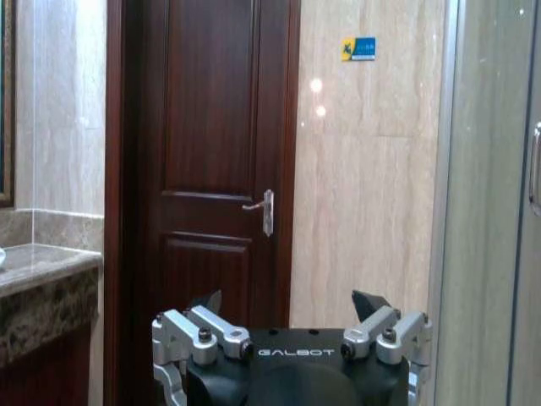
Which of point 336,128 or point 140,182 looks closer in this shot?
point 336,128

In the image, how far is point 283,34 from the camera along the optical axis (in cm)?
109.7

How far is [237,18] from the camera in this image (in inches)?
47.19

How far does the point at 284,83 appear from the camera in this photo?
106.5cm

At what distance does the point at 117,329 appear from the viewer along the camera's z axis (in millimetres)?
1219

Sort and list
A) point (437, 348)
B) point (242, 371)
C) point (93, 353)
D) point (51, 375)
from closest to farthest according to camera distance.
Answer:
point (242, 371) < point (437, 348) < point (51, 375) < point (93, 353)

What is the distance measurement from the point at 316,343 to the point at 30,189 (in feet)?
5.232

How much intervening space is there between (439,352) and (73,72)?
1.712m

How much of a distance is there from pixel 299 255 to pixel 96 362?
98.9 centimetres

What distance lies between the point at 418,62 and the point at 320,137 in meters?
0.400

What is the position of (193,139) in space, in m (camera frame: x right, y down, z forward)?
(-0.363, -0.222, 1.243)

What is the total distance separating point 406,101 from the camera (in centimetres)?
100.7

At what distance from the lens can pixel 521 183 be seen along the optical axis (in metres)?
0.616

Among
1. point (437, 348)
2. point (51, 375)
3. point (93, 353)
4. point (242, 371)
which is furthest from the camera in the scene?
point (93, 353)

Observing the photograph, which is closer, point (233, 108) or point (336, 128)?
point (336, 128)

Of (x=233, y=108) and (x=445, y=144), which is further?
(x=233, y=108)

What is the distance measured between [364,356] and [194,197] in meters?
1.189

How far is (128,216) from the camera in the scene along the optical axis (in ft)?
4.057

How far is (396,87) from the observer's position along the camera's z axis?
1.012 m

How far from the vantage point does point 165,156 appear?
1264mm

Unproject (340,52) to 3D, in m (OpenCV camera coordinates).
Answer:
(0.250, -0.432, 1.043)

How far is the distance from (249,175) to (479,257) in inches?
34.25

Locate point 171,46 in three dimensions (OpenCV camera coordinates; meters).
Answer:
(-0.466, -0.543, 1.252)
